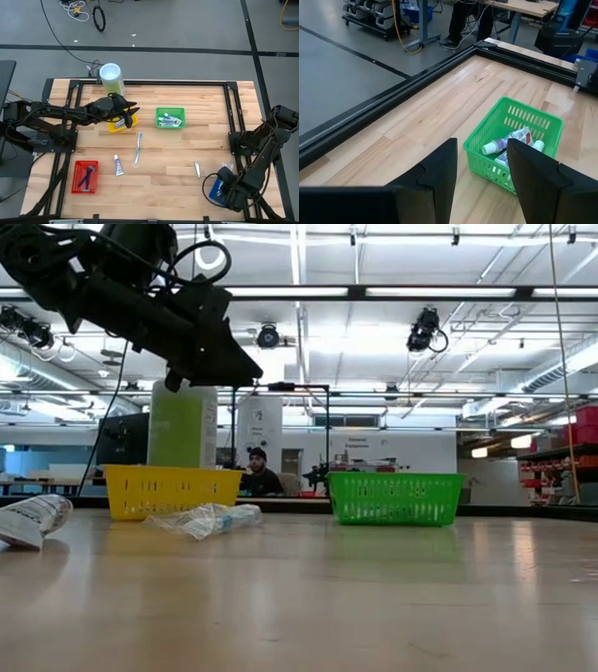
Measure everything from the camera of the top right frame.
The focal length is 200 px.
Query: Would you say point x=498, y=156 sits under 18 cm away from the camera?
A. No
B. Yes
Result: A.
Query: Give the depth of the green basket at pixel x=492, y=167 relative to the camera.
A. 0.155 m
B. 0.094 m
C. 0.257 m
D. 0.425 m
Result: C.
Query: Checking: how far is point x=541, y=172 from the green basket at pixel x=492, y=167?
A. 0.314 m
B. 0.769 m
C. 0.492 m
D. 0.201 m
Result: D.
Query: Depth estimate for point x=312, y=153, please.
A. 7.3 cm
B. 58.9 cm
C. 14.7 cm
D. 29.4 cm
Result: D.
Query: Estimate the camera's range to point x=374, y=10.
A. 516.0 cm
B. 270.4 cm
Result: B.
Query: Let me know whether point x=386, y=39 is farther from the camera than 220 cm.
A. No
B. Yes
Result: B.
